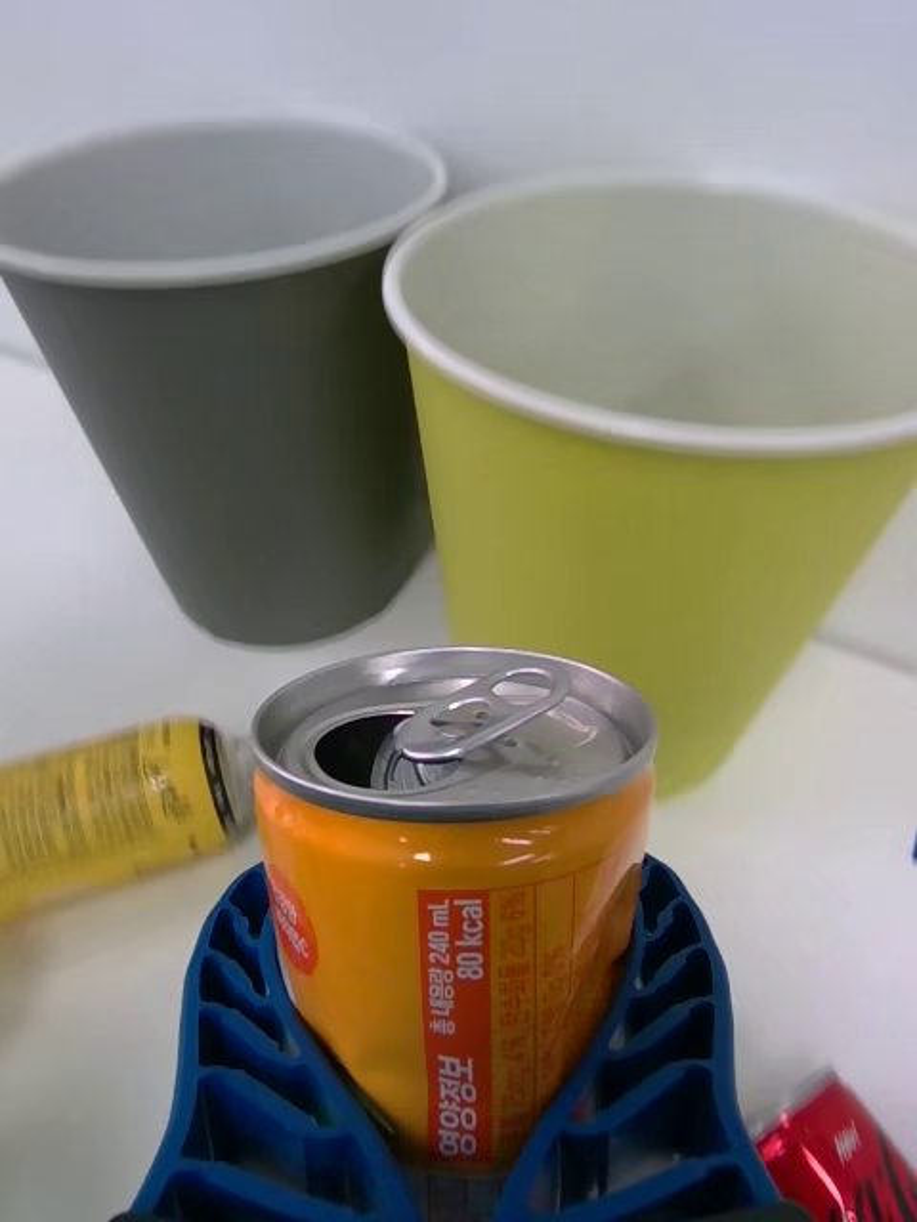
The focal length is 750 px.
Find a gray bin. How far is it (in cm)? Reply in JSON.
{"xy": [230, 340], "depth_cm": 28.0}
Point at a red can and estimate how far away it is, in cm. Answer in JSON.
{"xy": [826, 1152], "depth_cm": 23.2}
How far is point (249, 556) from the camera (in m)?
0.374
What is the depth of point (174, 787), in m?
0.313
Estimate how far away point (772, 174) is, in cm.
30.6
